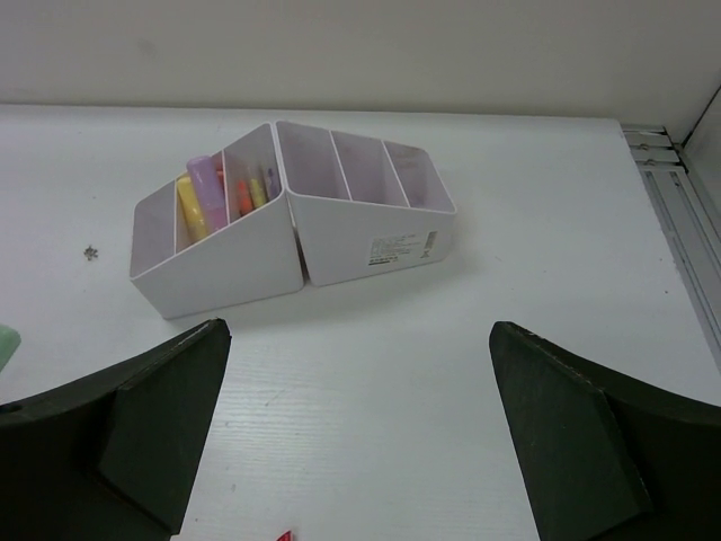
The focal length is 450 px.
Q: how far between the spot at (418, 136) and the organizer @ (339, 220)
A: About 25.8 centimeters
Q: how far between the spot at (110, 308) and the spot at (174, 258)
A: About 13.5 centimeters
Q: how far between the spot at (70, 365) and the spot at (548, 268)
A: About 46.5 centimeters
